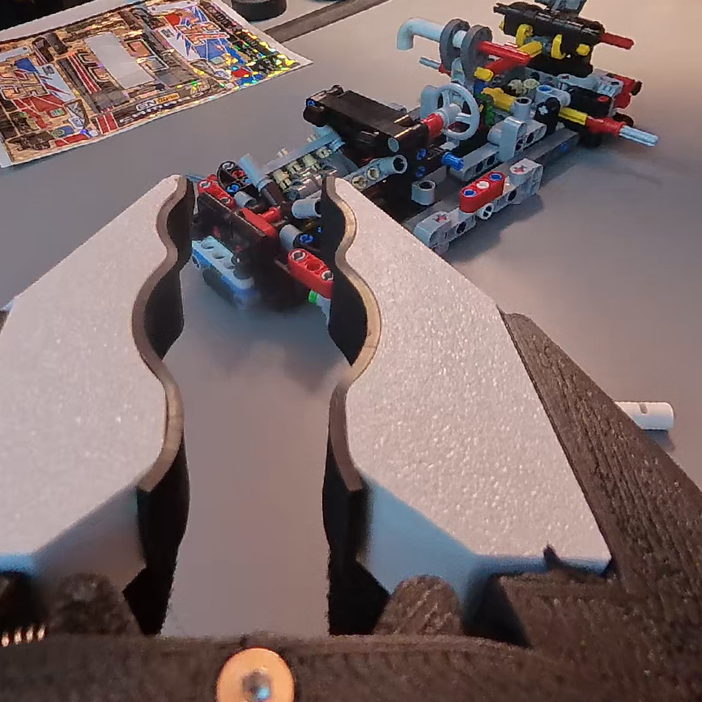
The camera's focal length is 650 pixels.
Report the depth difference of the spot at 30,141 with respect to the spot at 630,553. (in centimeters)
Approx. 27.0 centimetres.
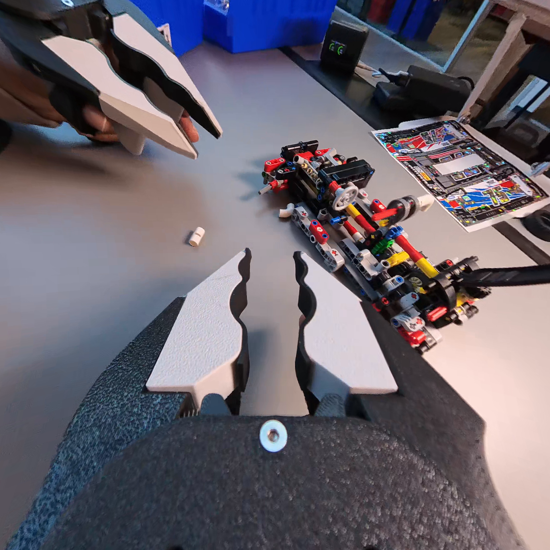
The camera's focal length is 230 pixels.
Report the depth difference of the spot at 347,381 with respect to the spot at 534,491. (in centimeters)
Approx. -8.0 centimetres.
